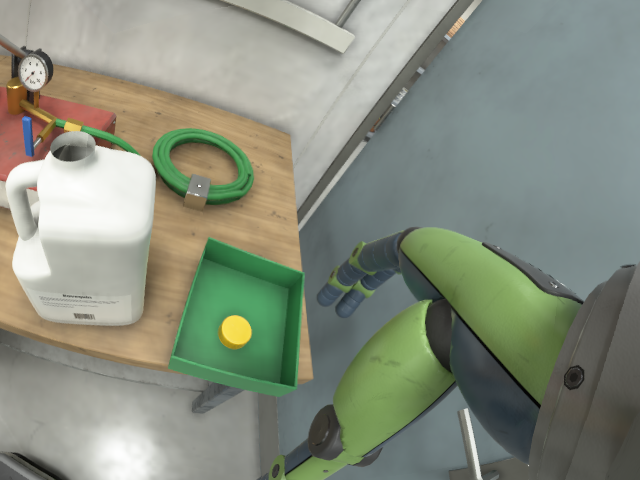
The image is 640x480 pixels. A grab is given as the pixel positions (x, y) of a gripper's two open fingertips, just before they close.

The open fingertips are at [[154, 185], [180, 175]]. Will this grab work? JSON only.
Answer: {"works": true}

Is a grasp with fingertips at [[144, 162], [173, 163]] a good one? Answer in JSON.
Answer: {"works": true}

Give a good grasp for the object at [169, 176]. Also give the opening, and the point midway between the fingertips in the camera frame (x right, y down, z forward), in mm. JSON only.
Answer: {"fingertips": [[149, 150], [173, 157]], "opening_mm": 56, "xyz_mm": [-334, -181, 566]}

